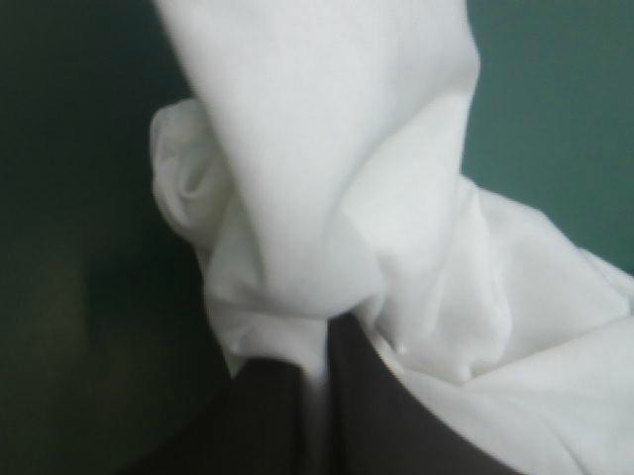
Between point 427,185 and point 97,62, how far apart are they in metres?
0.08

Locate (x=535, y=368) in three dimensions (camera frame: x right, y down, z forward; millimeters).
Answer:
(61, 43, 136)

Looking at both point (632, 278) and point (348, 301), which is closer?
point (348, 301)

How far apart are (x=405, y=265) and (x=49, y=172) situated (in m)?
0.09

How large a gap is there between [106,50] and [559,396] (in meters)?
0.15

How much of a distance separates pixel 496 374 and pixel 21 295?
12.5 cm

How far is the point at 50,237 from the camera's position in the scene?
0.12 meters

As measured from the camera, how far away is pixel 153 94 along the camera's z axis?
118mm

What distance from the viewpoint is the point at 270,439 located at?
0.07m

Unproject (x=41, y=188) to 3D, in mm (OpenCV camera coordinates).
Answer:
(-66, -6, 120)

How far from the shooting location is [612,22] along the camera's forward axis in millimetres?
125

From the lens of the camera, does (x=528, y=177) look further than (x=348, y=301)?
Yes

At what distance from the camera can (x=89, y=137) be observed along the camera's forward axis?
119 mm

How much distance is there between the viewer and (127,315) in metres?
0.13

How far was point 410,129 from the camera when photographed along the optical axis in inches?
4.46

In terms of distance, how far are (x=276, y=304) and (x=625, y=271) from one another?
104mm

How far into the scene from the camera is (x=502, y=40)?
12.4cm

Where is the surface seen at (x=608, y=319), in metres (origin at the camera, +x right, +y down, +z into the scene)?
(0.081, 0.029, 0.135)

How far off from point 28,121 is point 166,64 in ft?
0.12

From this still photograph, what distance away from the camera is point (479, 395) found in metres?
0.14
